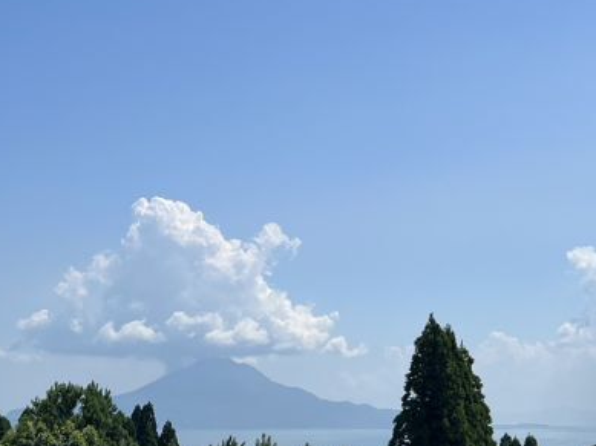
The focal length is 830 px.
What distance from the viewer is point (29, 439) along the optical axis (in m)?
21.2

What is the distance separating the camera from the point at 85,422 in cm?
3415

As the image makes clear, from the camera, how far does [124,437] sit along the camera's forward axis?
37.6 metres

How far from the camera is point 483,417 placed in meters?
47.8

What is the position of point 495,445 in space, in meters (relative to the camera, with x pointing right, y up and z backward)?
(10.82, -12.40, -48.13)

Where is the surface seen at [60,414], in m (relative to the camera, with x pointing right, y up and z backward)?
(-10.41, -8.43, -35.56)

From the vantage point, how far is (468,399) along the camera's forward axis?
4709 cm

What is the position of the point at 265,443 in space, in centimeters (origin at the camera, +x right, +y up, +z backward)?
(-91, -591, -2234)

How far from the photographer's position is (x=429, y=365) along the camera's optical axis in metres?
46.6

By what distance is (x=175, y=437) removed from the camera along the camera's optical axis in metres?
49.5

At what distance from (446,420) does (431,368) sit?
2.87 meters

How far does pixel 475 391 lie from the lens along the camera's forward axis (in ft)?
158

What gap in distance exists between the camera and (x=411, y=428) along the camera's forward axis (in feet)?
152
